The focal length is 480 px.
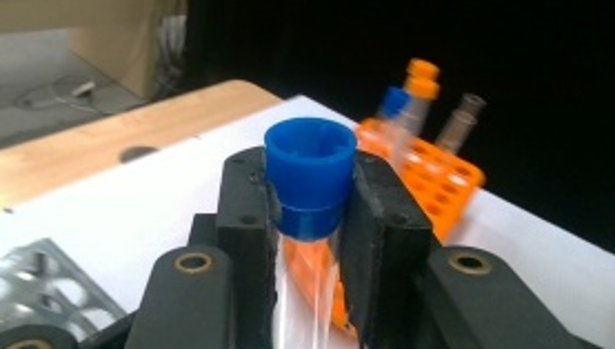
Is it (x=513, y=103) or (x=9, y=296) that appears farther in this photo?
(x=513, y=103)

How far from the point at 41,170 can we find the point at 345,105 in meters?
1.009

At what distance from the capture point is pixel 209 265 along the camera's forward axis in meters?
0.070

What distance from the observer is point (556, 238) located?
1.648ft

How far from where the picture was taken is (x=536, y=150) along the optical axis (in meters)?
1.062

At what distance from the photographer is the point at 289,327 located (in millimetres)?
102

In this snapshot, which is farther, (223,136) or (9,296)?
(223,136)

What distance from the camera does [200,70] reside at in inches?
58.96

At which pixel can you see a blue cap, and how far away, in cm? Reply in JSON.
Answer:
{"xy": [309, 178], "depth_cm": 9.0}

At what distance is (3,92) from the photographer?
5.552ft

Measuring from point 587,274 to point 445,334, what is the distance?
46.5 centimetres

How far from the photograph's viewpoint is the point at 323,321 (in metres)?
0.105

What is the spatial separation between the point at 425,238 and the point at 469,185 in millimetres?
390

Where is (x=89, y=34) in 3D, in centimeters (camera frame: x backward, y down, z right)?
(-200.7, -61.0, -94.6)

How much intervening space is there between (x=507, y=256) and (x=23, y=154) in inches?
17.82

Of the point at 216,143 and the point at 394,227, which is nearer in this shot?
the point at 394,227

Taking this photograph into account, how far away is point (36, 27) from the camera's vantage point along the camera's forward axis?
144.0 centimetres

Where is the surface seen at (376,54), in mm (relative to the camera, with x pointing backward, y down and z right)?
(-1246, -302, 169)
